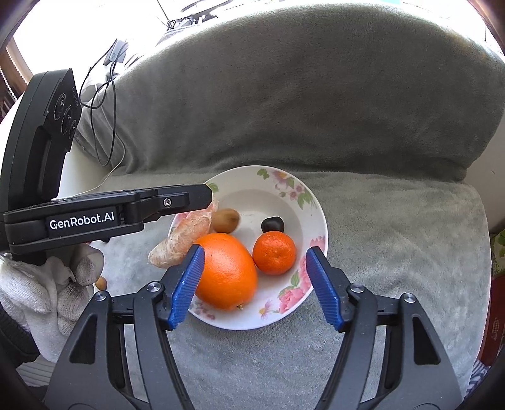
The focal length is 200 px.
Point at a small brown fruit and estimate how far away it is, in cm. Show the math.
Pixel: (225, 219)
Endpoints: (211, 220), (239, 221)
Size in pixels = √((239 − 211)² + (221 − 220)²) = 28 px
Actual size ≈ 3.0 cm
Depth = focal length × actual size / size in pixels = 200 × 3.0 / 28 = 21.4 cm
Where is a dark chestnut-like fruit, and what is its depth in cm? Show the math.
Pixel: (272, 224)
Endpoints: (261, 225), (284, 224)
Size in pixels = √((284 − 261)² + (225 − 224)²) = 23 px
Actual size ≈ 2.4 cm
Depth = focal length × actual size / size in pixels = 200 × 2.4 / 23 = 20.9 cm
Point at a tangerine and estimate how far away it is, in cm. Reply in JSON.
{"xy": [274, 252], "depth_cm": 16.4}
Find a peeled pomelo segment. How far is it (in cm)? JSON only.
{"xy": [186, 237], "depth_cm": 18.7}
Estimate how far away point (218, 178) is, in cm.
23.8
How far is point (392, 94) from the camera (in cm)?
13.1
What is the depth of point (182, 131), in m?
0.269
